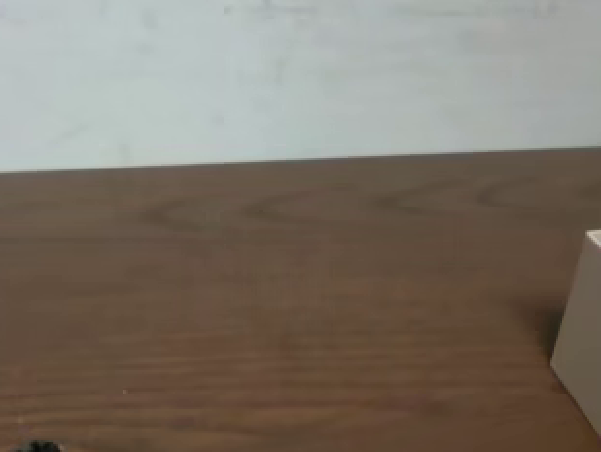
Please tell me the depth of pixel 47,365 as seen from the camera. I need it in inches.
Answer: Approx. 14.4in.
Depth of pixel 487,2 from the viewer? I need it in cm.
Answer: Approx. 55.2cm.
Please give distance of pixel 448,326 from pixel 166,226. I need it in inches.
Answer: Approx. 9.1in.
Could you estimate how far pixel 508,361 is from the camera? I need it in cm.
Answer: Approx. 36.6cm.
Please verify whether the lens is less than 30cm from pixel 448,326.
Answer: Nope.
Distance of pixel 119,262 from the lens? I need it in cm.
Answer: Approx. 45.7cm.
